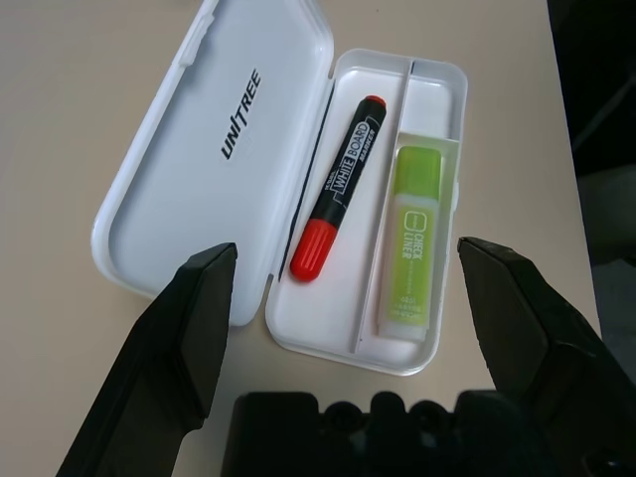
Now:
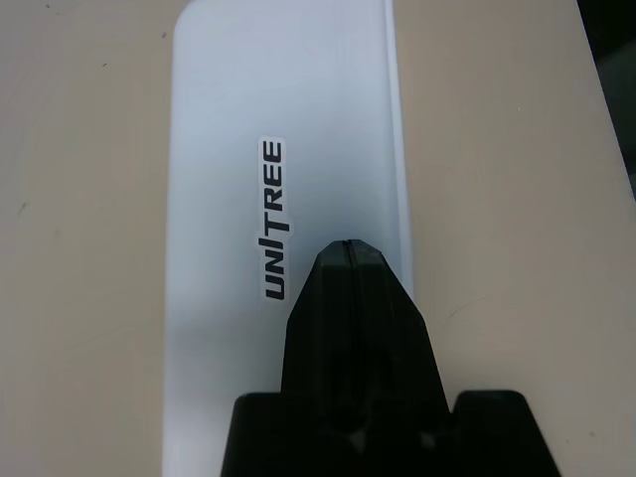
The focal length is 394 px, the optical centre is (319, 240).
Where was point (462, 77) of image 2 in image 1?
[490, 166]
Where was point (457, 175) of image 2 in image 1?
[480, 213]
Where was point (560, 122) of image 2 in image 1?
[537, 203]
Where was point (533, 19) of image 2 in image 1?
[530, 151]
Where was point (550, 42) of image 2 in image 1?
[537, 164]
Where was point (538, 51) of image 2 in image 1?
[530, 166]
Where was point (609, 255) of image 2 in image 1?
[552, 274]
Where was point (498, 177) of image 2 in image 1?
[501, 220]
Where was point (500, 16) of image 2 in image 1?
[514, 144]
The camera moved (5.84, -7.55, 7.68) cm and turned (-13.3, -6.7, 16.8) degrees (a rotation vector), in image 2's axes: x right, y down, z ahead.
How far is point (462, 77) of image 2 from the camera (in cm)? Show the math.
Match in image 1: (490, 166)
Lens distortion: small
Corrected for the turn = (490, 166) rotated by (13.3, 6.7, -16.8) degrees = (518, -5)
Disparity in y = -5 - 77 = -82 px
Pixels from centre = -5 - 240 = -245 px
Depth = (focal length * move down - pixels from centre * move ahead) / disparity = (394 * (-7.55) - (-245) * 7.68) / (-82) = (-2974.7 - (-1881.6)) / (-82) = -1093.1 / (-82) = 13.3 cm
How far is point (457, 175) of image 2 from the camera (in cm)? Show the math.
Match in image 1: (480, 213)
Lens distortion: small
Corrected for the turn = (480, 213) rotated by (13.3, 6.7, -16.8) degrees = (517, 55)
Disparity in y = 55 - 175 = -120 px
Pixels from centre = 55 - 240 = -185 px
Depth = (focal length * move down - pixels from centre * move ahead) / disparity = (394 * (-7.55) - (-185) * 7.68) / (-120) = (-2974.7 - (-1420.8)) / (-120) = -1553.9 / (-120) = 12.9 cm
